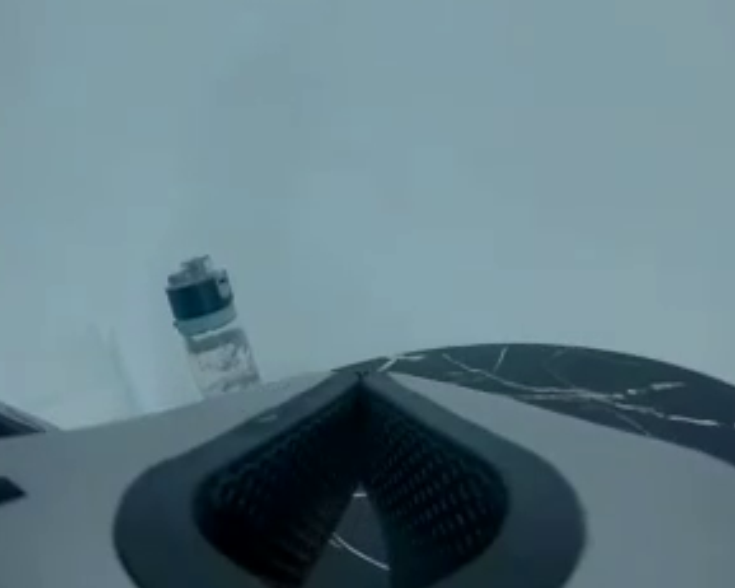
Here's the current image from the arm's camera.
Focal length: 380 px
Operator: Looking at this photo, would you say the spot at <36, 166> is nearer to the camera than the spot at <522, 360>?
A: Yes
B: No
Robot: B
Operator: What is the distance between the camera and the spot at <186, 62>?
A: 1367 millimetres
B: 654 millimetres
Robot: B
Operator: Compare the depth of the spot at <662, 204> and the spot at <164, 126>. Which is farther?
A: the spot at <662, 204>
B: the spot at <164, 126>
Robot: B
